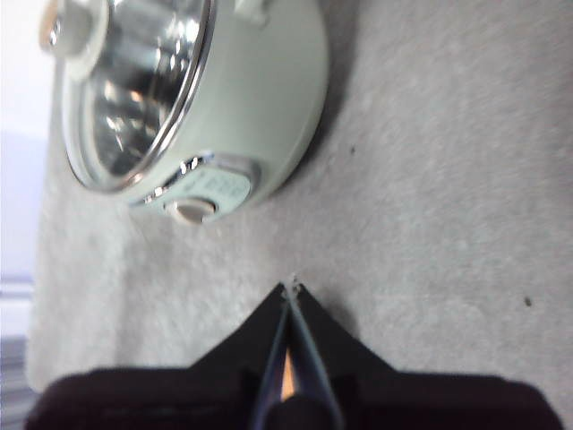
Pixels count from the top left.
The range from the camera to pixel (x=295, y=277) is 14.2 in.
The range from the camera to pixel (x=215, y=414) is 2.1 in.
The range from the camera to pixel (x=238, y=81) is 10.9 in.
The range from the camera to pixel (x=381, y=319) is 11.8 in.
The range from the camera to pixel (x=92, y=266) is 25.4 in.
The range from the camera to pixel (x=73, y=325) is 26.1 in.
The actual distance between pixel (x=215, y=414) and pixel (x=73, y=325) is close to 28.4 in.
